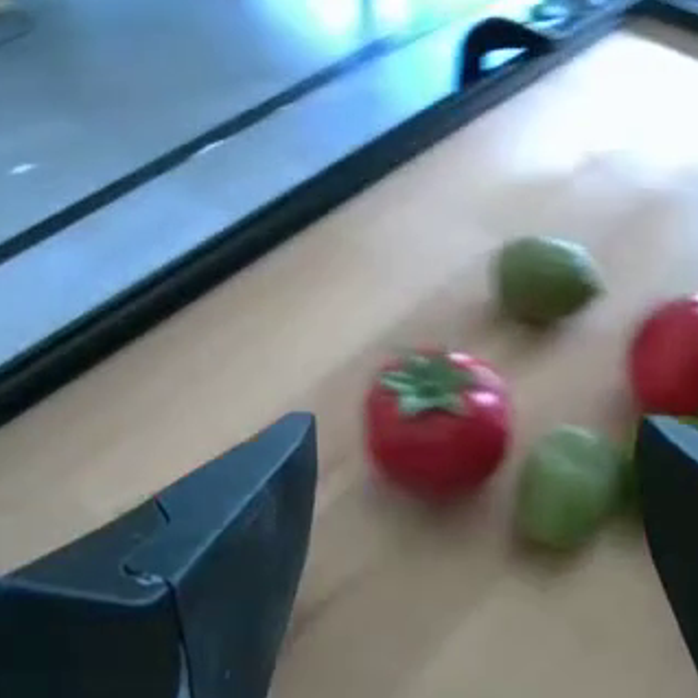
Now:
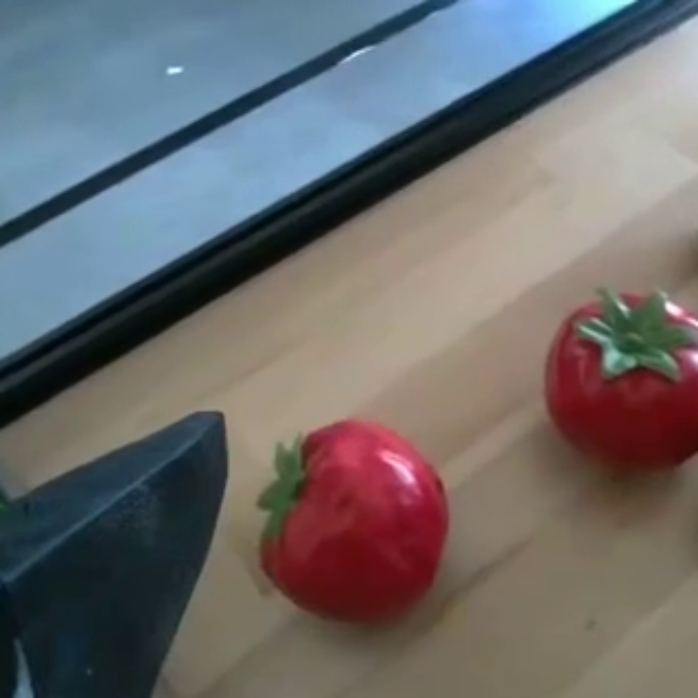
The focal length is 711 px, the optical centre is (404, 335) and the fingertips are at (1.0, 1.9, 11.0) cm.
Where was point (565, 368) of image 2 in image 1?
[374, 415]
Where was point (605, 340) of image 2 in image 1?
[403, 388]
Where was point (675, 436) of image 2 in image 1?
[469, 465]
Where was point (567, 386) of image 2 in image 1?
[377, 430]
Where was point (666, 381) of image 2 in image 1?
[455, 418]
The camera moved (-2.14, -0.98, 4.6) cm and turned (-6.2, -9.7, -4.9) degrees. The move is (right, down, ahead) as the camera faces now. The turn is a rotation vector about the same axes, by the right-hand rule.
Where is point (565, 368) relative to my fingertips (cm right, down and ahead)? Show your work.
In image 1: (374, 415)
Lens distortion: small
With the camera's turn undone = (374, 415) rotated by (6.2, 9.7, 4.9) degrees = (491, 340)
Disparity in x = 491 - 565 = -74 px
Pixels from centre = 491 - 404 = 87 px
Depth = (focal length * move right - pixels from centre * move ahead) / disparity = (711 * (-2.14) - 87 * 4.6) / (-74) = (-1521.54 - 400.2) / (-74) = -1921.74 / (-74) = 26.0 cm
Right of the camera = (x - centre x) * depth / focal length = (565 - 404) * 26.0 / 711 = 5.9 cm
Down from the camera = (y - centre y) * depth / focal length = (368 - 335) * 26.0 / 711 = 1.2 cm
Offset = (right, down, depth) - fingertips = (5.9, 1.2, 26.0) - (1.0, 1.9, 11.0) = (4.9, -0.7, 15.0) cm
Between the fingers? no
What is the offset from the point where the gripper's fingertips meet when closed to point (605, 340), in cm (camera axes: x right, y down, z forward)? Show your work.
In image 1: (403, 388)
Lens distortion: small
With the camera's turn undone = (403, 388) rotated by (6.2, 9.7, 4.9) degrees = (523, 316)
Disparity in x = 523 - 605 = -82 px
Pixels from centre = 523 - 404 = 119 px
Depth = (focal length * move right - pixels from centre * move ahead) / disparity = (711 * (-2.14) - 119 * 4.6) / (-82) = (-1521.54 - 547.4) / (-82) = -2068.94 / (-82) = 25.2 cm
Right of the camera = (x - centre x) * depth / focal length = (605 - 404) * 25.2 / 711 = 7.1 cm
Down from the camera = (y - centre y) * depth / focal length = (340 - 335) * 25.2 / 711 = 0.2 cm
Offset = (right, down, depth) - fingertips = (7.1, 0.2, 25.2) - (1.0, 1.9, 11.0) = (6.1, -1.7, 14.2) cm
Between the fingers? no
